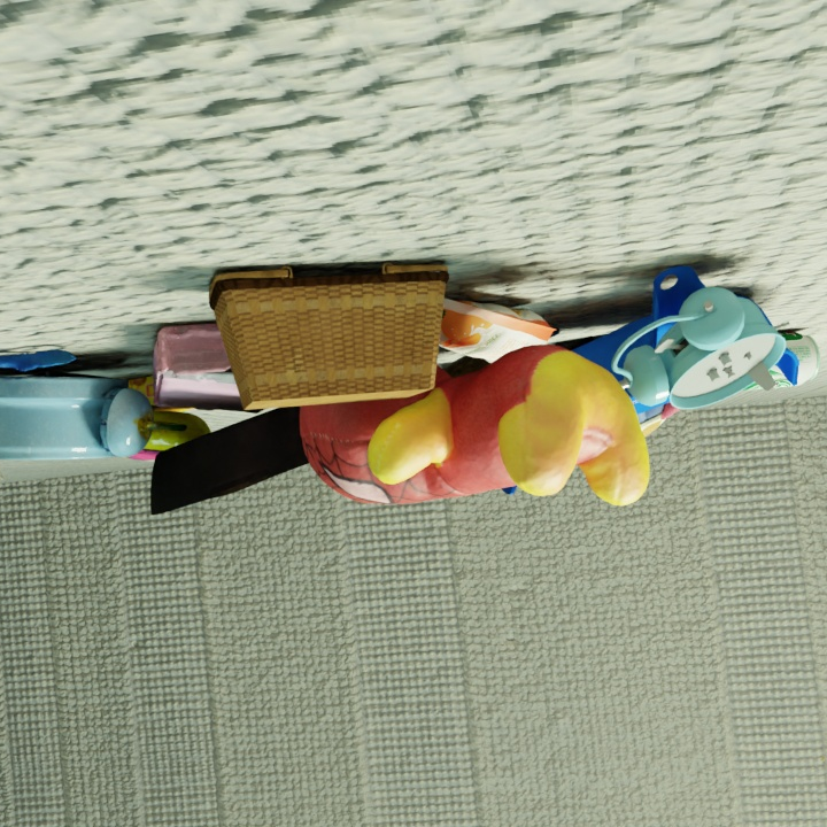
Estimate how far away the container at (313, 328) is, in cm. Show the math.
Endpoints: (209, 301), (446, 290)
Real size: about 11.8 cm
Size in the image = sqrt((446 - 209)^2 + (301 - 290)^2) = 237 px
Focal length: about 1050 px
Depth = focal length * real size / size in the image = 1050 * 11.8 / 237 = 52.3 cm
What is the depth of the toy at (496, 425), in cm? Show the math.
Endpoints: (300, 427), (641, 427)
Real size: about 20.0 cm
Size in the image = 641 - 300 = 341 px
Depth = focal length * real size / size in the image = 1050 * 20.0 / 341 = 61.6 cm
